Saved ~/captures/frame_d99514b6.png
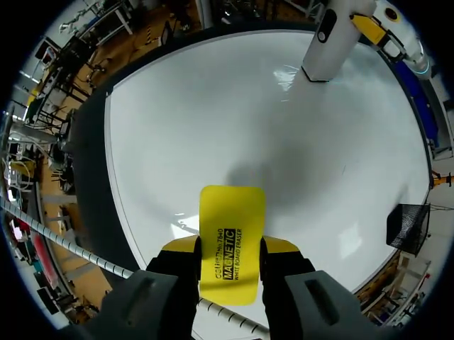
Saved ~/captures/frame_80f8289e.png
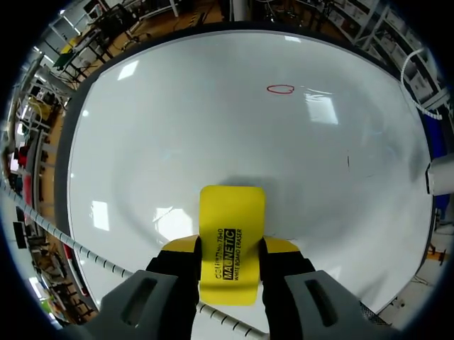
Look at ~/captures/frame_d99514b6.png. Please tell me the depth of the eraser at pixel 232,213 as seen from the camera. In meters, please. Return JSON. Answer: {"value_m": 0.099}
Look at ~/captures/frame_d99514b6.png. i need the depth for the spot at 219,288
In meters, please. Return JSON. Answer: {"value_m": 0.089}
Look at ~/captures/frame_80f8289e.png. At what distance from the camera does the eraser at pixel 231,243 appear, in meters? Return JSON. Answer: {"value_m": 0.097}
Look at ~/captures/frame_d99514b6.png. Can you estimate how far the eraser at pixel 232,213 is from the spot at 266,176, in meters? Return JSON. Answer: {"value_m": 0.093}
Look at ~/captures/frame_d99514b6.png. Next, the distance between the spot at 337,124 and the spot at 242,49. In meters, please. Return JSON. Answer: {"value_m": 0.204}
